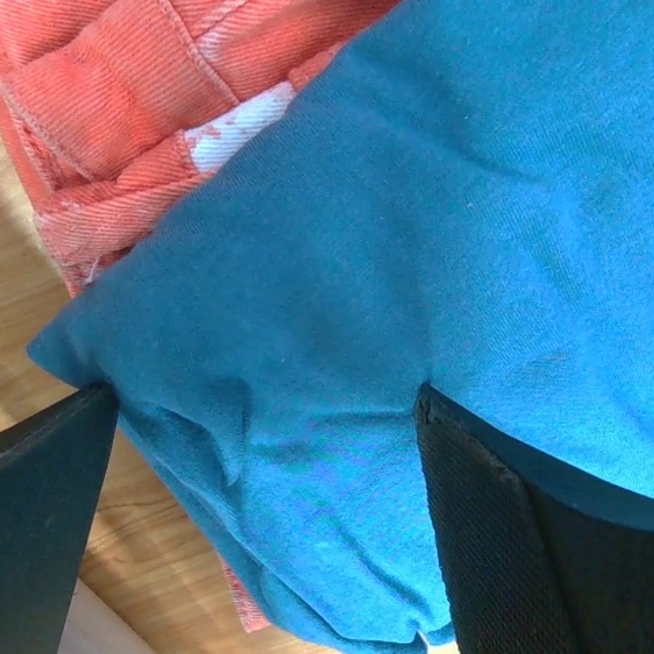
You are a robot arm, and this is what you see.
Give me the depth of the blue cloth seen at x=597, y=232. (in millimeters) A rough figure will do.
124

How far does the orange-red cloth seen at x=120, y=96 sit to either side of the jaws in millimeters? A rough figure will do. Use signs: + is right.
-29

does the tool need to go right to center on the blue cloth seen at x=597, y=232
Yes or no?
Yes

